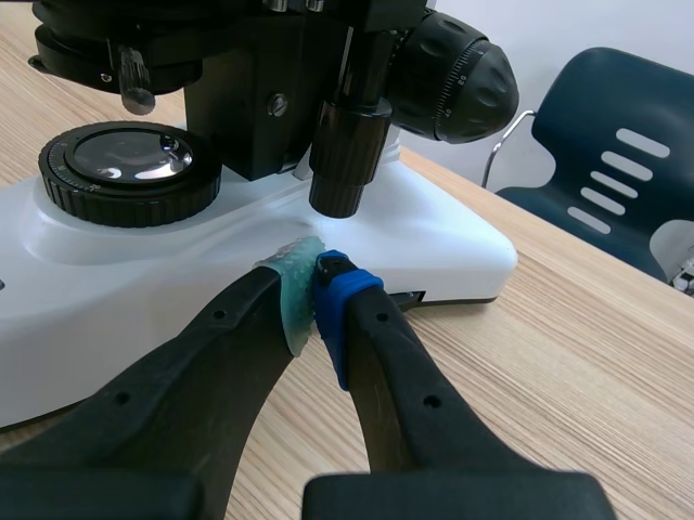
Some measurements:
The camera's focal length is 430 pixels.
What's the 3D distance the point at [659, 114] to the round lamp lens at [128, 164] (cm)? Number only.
102

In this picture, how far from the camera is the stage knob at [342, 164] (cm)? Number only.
16

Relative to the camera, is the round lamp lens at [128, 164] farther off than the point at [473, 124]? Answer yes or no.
no

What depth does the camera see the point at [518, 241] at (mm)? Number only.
348

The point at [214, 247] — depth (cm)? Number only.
17

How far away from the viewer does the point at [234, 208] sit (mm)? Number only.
175

